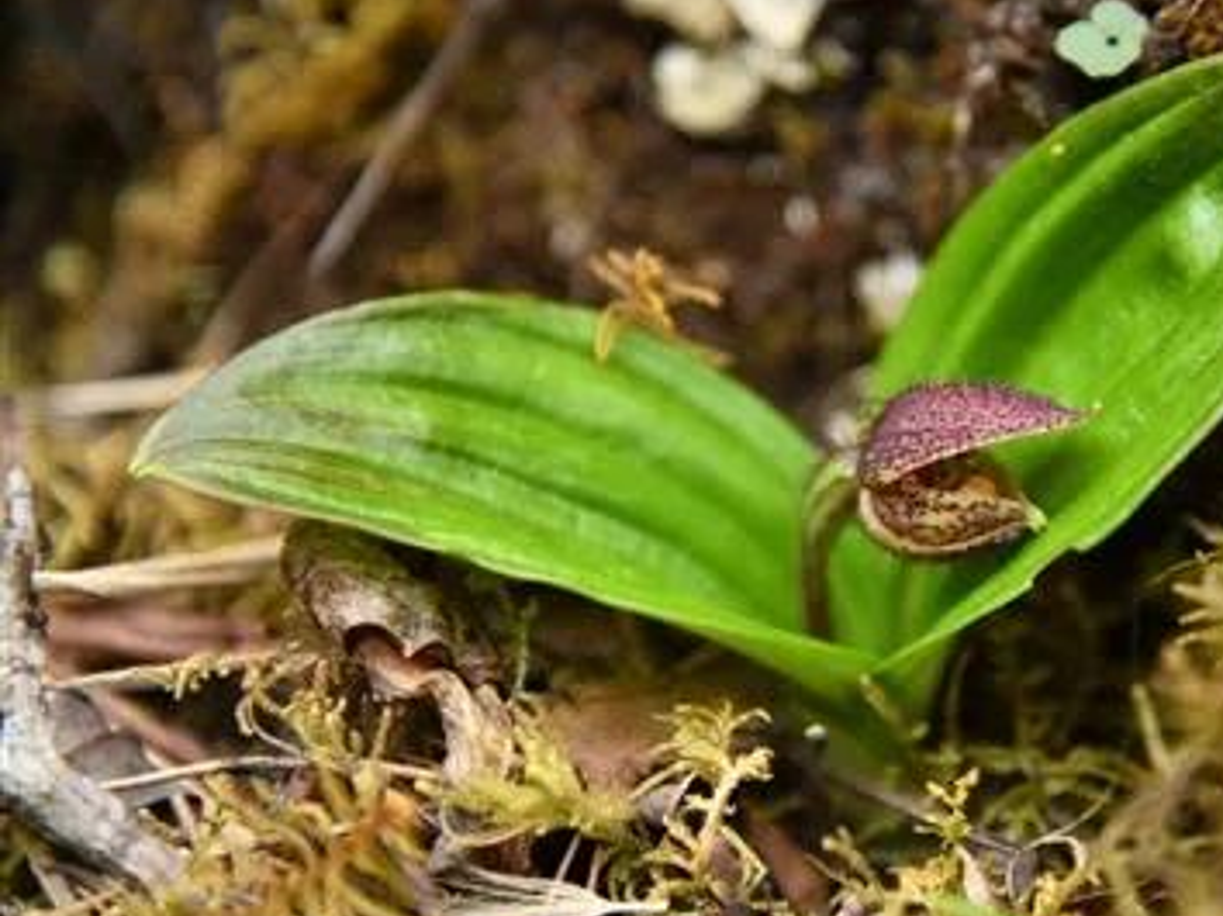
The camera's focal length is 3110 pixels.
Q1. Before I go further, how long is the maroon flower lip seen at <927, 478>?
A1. 2.6 centimeters.

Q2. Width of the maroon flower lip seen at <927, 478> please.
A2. 1.5 centimeters.

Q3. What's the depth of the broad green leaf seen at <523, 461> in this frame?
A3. 29.1 centimeters.

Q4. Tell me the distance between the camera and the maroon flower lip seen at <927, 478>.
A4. 27.4 centimeters.

